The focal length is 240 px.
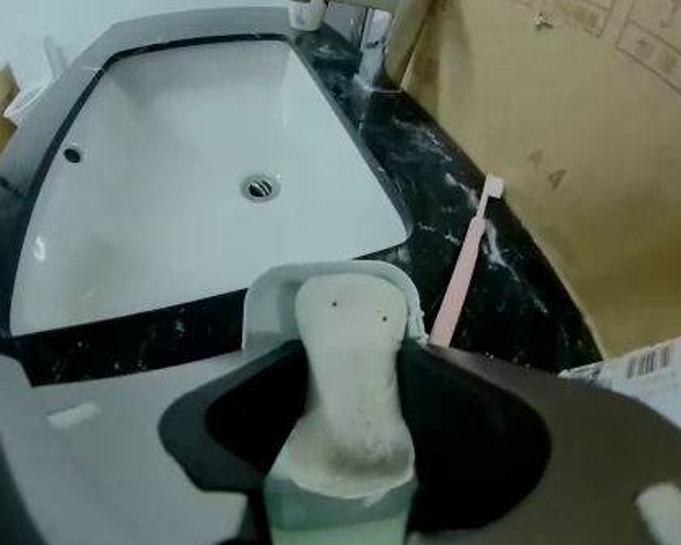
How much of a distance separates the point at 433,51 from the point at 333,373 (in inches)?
12.31

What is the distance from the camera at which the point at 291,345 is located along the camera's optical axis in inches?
4.07

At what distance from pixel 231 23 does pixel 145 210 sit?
0.44 metres

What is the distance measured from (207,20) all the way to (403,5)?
43.7 cm

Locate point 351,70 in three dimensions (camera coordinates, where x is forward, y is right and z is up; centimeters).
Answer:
(26.1, 1.3, 27.0)

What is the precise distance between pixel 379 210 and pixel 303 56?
0.29 m

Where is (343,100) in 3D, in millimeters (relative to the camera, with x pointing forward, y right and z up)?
(227, 2, 188)

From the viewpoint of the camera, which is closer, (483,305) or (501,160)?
(483,305)

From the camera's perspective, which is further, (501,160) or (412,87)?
(412,87)

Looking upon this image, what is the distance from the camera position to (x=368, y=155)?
199mm

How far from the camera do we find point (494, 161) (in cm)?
19.0

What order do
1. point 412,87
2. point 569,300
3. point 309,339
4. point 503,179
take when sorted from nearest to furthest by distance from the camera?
point 309,339 → point 569,300 → point 503,179 → point 412,87

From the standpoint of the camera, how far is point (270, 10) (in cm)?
35.6

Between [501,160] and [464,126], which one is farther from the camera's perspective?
[464,126]

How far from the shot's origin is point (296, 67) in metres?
0.29

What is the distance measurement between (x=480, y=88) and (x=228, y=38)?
405 mm

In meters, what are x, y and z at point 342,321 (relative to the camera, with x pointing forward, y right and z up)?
(0.102, 0.001, -0.020)

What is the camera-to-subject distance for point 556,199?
146mm

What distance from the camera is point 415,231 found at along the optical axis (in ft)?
0.55

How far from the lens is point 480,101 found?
0.564 ft

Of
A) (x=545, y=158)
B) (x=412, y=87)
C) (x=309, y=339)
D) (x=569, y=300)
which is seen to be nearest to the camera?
(x=309, y=339)

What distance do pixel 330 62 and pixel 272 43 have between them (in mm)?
154

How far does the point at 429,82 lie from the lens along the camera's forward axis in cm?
21.9
